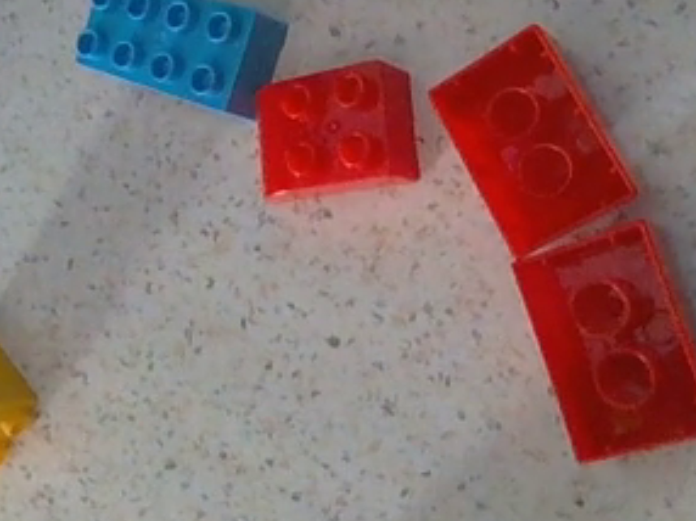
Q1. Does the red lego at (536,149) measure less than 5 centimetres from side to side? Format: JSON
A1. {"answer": true}

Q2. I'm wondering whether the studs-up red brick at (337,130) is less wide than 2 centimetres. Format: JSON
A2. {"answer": false}

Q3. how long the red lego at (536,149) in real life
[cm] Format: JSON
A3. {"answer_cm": 4.7}

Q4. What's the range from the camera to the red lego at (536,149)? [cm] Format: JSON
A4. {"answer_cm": 22.5}

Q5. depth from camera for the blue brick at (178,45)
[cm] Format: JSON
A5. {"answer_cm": 29.0}

